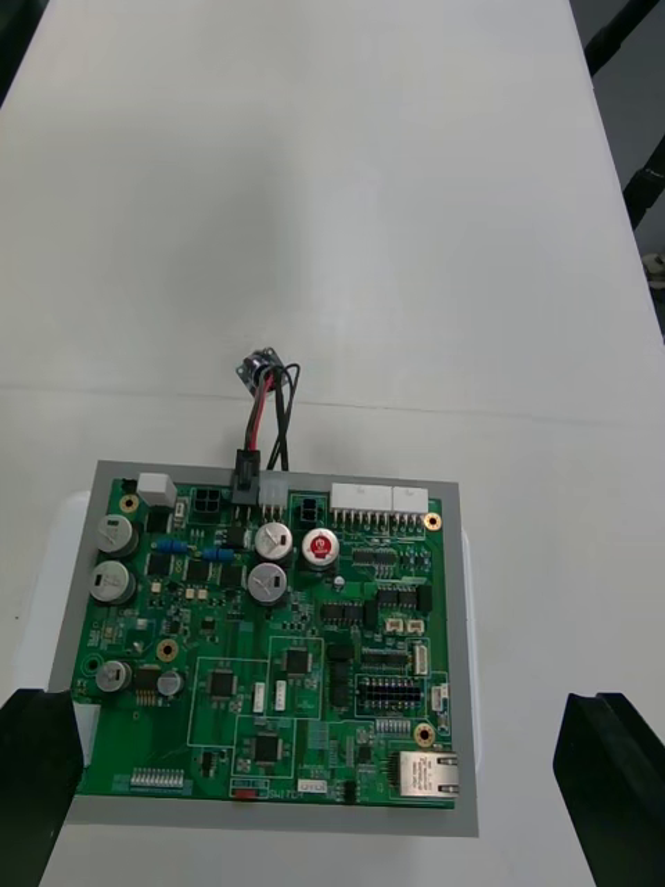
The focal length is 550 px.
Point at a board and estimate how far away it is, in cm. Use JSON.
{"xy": [352, 679], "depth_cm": 25.5}
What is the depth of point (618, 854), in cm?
8.2
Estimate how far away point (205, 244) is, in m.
0.547
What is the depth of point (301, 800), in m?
0.234
